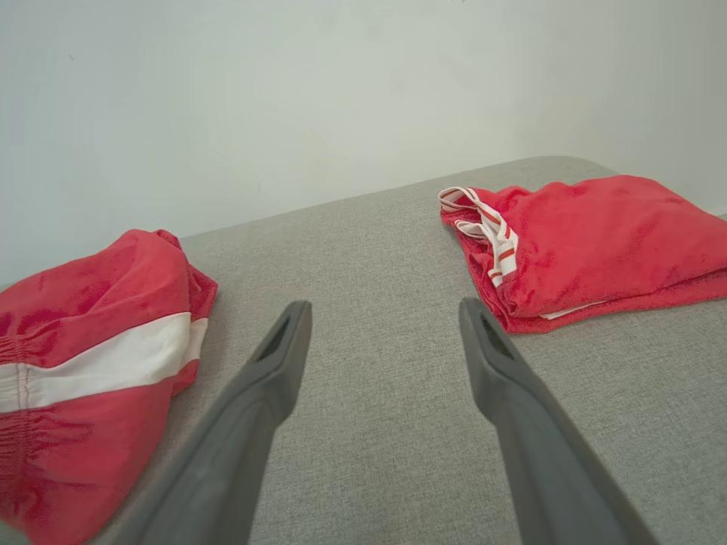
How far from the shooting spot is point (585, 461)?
0.188 ft

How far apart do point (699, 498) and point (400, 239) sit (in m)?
0.27

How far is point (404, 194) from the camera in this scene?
0.46 metres

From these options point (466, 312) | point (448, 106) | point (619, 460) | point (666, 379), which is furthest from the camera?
point (448, 106)

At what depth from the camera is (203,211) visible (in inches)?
26.94

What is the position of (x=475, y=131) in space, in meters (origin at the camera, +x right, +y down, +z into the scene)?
(0.192, -0.240, 0.631)

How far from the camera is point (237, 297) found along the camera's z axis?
0.33 meters

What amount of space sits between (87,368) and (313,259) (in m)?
0.19

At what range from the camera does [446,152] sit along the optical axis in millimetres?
647

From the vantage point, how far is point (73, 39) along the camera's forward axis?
561mm

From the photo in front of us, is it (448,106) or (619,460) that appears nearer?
(619,460)

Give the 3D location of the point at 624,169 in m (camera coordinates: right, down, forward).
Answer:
(0.491, -0.196, 0.662)

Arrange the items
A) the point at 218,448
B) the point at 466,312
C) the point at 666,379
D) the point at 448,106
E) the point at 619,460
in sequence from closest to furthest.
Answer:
the point at 218,448
the point at 466,312
the point at 619,460
the point at 666,379
the point at 448,106

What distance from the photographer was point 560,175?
0.43 meters

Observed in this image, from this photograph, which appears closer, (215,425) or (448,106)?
(215,425)

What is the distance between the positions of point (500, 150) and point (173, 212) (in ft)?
1.91

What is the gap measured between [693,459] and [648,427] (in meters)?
0.02

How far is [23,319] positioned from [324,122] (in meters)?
0.49

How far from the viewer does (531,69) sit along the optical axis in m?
0.59

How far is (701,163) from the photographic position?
657mm

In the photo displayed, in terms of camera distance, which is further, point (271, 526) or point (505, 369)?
point (271, 526)

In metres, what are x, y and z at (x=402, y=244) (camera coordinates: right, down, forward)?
(0.036, -0.026, 0.342)

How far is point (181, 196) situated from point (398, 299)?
53.7 cm
